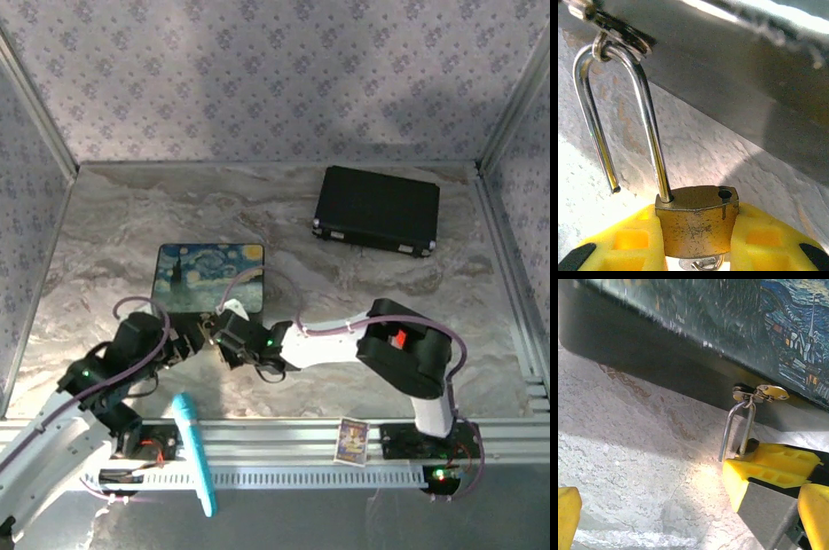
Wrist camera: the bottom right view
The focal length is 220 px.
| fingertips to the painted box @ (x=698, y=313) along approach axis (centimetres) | 3.7 |
